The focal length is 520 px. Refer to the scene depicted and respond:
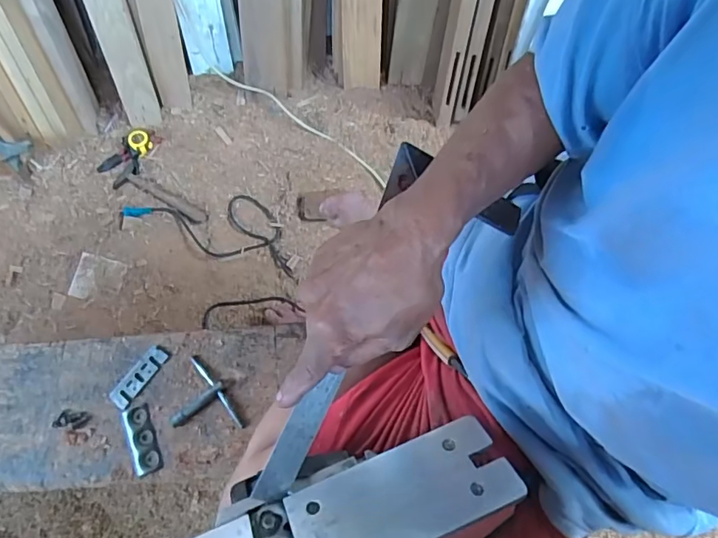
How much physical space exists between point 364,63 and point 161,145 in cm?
63.4

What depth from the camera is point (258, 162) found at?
1409 mm

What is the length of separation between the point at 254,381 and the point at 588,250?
41.2cm

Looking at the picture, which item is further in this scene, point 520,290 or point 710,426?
point 520,290

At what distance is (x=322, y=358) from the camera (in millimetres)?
358

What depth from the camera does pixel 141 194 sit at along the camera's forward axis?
1.358 meters

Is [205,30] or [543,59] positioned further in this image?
[205,30]

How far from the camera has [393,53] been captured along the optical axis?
1.410m

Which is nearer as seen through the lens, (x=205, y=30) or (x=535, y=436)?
(x=535, y=436)

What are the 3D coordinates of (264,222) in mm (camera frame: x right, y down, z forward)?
(-251, -124, 1354)

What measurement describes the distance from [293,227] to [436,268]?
104.3 centimetres

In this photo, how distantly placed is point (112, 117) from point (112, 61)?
17.4cm

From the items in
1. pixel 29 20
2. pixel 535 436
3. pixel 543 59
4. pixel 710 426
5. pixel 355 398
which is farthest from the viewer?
pixel 29 20

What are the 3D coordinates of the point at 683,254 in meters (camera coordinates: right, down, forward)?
(0.165, -0.007, 0.278)

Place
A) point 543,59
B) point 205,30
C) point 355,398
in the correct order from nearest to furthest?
point 543,59, point 355,398, point 205,30

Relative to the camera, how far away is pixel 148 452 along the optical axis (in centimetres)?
59.2

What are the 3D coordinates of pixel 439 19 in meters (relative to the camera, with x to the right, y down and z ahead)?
(0.212, -0.666, 1.408)

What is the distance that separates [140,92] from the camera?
138.0 cm

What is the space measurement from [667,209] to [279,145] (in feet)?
4.125

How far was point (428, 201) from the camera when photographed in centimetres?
35.4

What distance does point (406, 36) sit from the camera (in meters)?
1.386

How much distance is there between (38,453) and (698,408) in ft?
2.136

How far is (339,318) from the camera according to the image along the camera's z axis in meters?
0.339
